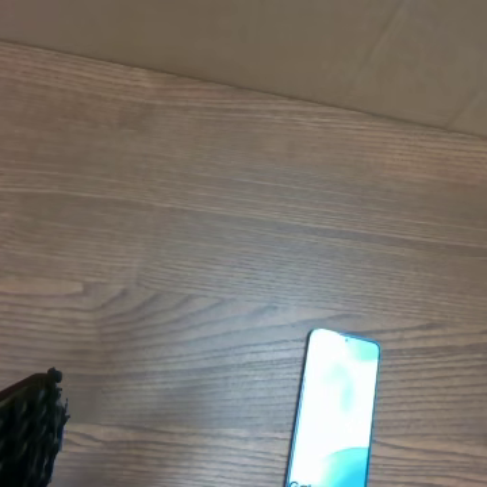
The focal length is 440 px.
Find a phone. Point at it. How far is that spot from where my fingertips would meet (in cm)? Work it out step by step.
Where the fingertips would meet: at (271, 400), depth ≈ 9.5 cm
Phone: at (330, 453), depth ≈ 40.7 cm
Forward = object depth - fingertip depth = 40.7 - 9.5 = 31.2 cm
Right of the fingertips ≈ 5.2 cm
Down from the fingertips ≈ 16.1 cm
Total distance = √(forward² + right² + down²) = √(31.2² + 5.2² + 16.1²) = 35.5 cm
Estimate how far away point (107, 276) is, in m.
0.420
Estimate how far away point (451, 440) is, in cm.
44.4
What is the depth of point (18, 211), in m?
0.421
